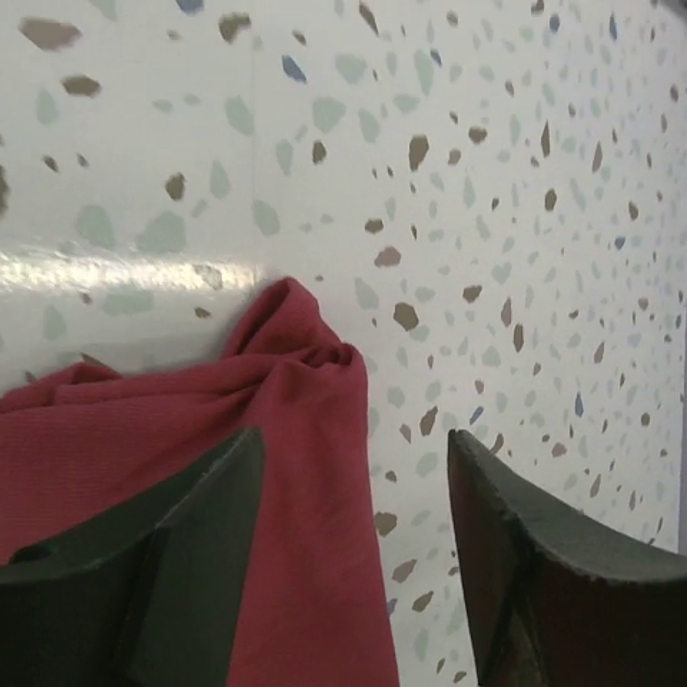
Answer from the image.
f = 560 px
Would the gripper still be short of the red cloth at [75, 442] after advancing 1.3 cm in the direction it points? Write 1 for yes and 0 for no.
1

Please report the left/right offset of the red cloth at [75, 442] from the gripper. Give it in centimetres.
For the red cloth at [75, 442]: 10.5 cm to the left.

